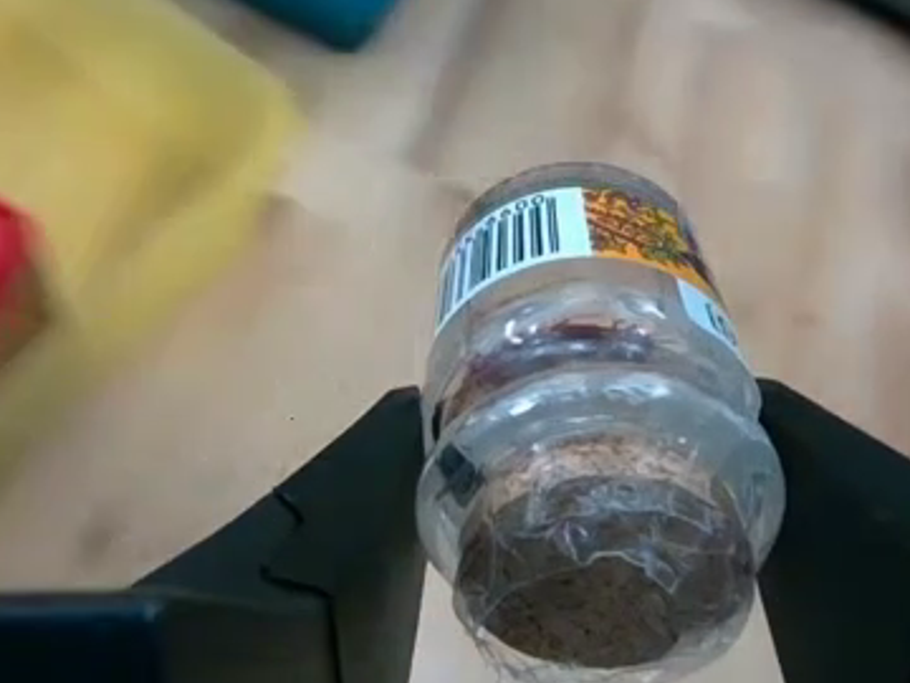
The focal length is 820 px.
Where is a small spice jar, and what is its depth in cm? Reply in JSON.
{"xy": [592, 421], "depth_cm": 7.6}
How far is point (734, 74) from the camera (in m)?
0.50
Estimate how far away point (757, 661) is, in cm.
33.3
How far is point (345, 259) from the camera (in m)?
0.36
